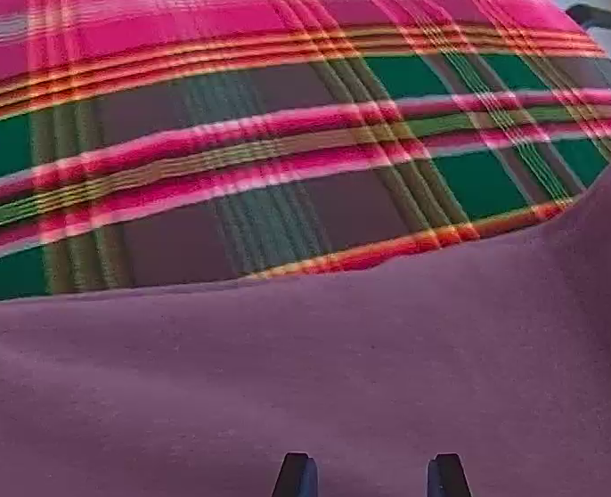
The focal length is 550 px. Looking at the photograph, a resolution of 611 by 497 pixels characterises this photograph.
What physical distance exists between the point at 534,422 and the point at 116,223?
0.529ft

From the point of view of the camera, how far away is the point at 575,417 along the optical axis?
16.3cm

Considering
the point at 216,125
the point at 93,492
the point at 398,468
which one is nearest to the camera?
the point at 93,492

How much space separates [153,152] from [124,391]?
110 mm

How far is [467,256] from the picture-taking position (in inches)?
7.60

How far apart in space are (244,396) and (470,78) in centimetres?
22.5

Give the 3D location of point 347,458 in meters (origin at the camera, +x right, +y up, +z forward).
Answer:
(0.011, -0.057, 0.143)

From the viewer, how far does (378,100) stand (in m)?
0.259

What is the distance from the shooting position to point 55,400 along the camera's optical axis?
0.132 meters

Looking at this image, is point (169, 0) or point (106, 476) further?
point (169, 0)

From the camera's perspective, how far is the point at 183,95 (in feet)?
0.785

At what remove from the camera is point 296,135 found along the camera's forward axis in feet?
0.770

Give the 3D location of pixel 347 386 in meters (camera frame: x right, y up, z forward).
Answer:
(0.012, -0.040, 0.157)

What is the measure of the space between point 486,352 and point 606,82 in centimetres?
26.6

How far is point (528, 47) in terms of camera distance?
1.087 feet

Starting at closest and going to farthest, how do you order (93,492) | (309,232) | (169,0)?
1. (93,492)
2. (309,232)
3. (169,0)

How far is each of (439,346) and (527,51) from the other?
0.251 metres

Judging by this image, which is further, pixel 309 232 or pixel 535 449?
pixel 309 232

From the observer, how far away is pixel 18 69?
0.237 meters

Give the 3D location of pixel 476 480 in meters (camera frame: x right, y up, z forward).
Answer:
(0.050, -0.068, 0.146)

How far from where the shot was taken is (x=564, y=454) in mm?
154

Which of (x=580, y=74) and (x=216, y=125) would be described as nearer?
(x=216, y=125)
